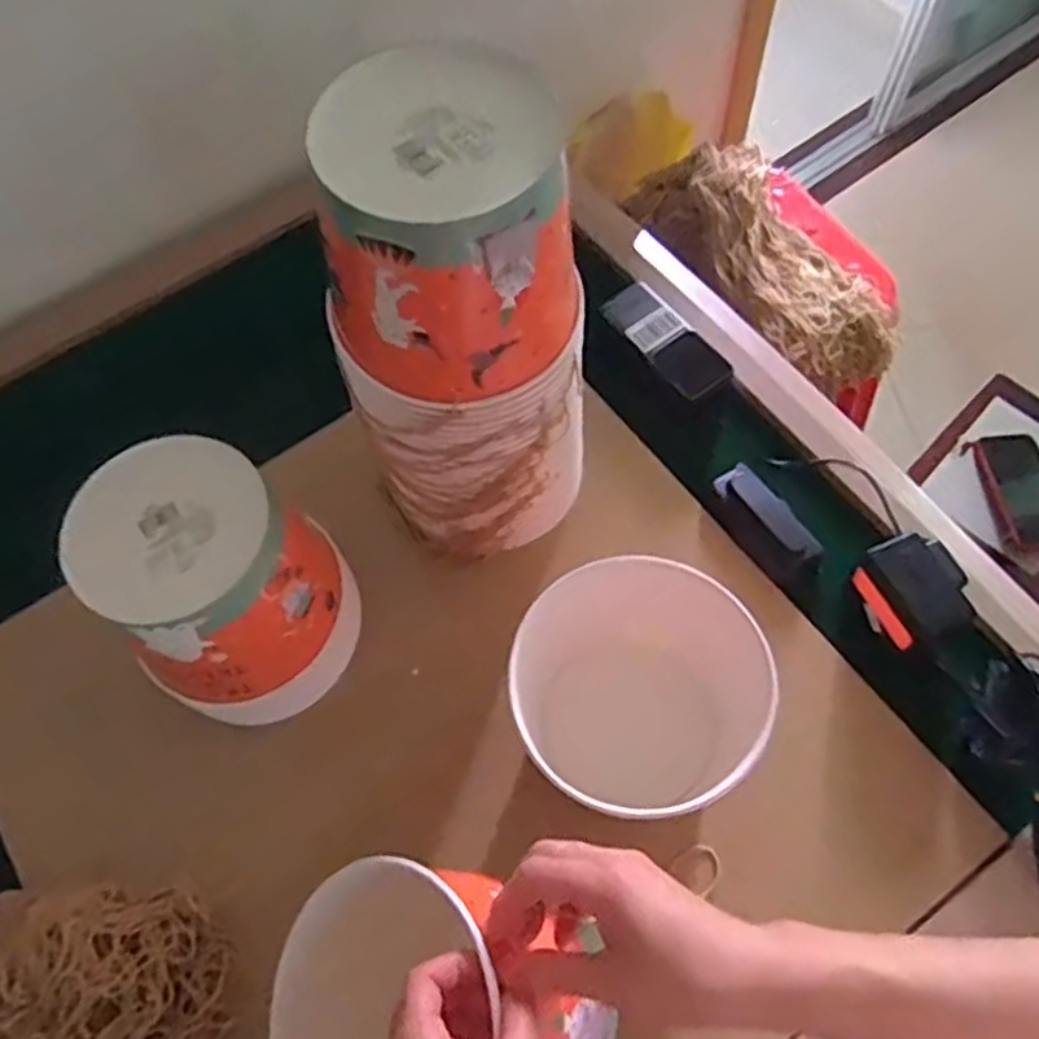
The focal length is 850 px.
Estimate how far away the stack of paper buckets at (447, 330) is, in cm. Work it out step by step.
Endpoints: (421, 41), (482, 554)
True size ≈ 34.4 cm
Apparent size = √((482 − 421)² + (554 − 41)²) = 517 px
Depth = focal length × true size ÷ apparent size = 850 × 34.4 ÷ 517 = 56.6 cm
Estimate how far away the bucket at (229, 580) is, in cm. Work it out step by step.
Endpoints: (100, 466), (325, 694)
True size ≈ 22.6 cm
Apparent size = √((325 − 100)² + (694 − 466)²) = 320 px
Depth = focal length × true size ÷ apparent size = 850 × 22.6 ÷ 320 = 60.0 cm
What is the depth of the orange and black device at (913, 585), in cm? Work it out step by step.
Endpoints: (890, 538), (937, 638)
True size ≈ 8.3 cm
Apparent size = √((937 − 890)² + (638 − 538)²) = 110 px
Depth = focal length × true size ÷ apparent size = 850 × 8.3 ÷ 110 = 64.1 cm
